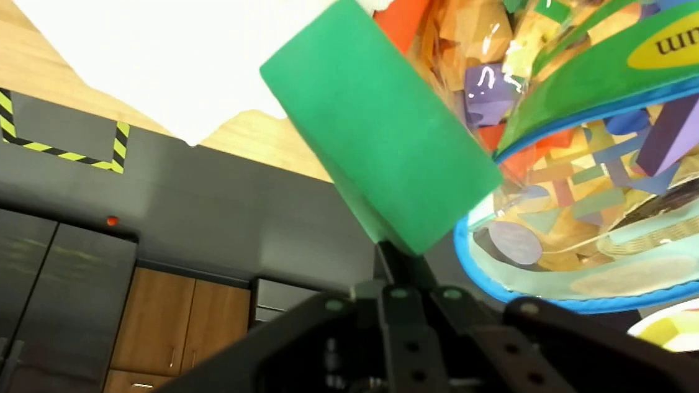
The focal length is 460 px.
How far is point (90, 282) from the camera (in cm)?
215.4
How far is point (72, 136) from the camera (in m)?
1.813
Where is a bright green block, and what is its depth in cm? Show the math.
Position in the image: (408, 165)
Edges: (294, 37), (453, 225)
Size in the image = sqrt((453 - 294)**2 + (225 - 37)**2) = 246 px
Real size ~ 7.7 cm
Distance = focal length * real size / size in the image = 460 * 7.7 / 246 = 14.4 cm
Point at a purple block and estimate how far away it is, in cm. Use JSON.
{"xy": [490, 94], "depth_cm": 41.5}
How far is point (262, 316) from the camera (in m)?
2.612
